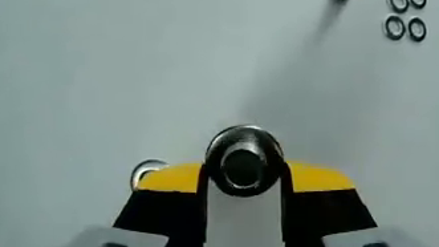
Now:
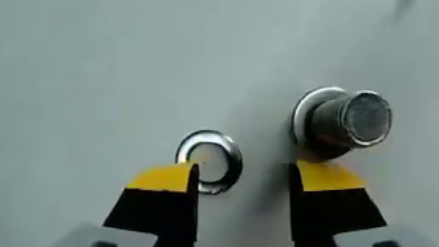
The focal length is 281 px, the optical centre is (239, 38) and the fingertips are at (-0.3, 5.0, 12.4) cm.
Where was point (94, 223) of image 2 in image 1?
[103, 225]
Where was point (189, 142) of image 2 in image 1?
[140, 170]
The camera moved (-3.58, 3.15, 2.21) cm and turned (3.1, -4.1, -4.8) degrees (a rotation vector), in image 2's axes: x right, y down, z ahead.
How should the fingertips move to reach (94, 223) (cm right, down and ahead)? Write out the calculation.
Match in image 1: (103, 225)
Lens distortion: too large to triangulate
Depth: about 13.0 cm
Right of the camera: about -9.1 cm
Down from the camera: about 11.6 cm
From the fingertips = (right, down, depth) - fingertips = (-9.1, 11.6, 13.0) - (-0.3, 5.0, 12.4) = (-8.8, 6.6, 0.6) cm
Between the fingers? no
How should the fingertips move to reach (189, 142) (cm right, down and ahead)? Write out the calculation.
Match in image 1: (140, 170)
Lens distortion: too large to triangulate
Depth: about 14.5 cm
Right of the camera: about -2.7 cm
Down from the camera: about 5.7 cm
From the fingertips = (right, down, depth) - fingertips = (-2.7, 5.7, 14.5) - (-0.3, 5.0, 12.4) = (-2.4, 0.7, 2.1) cm
Between the fingers? no
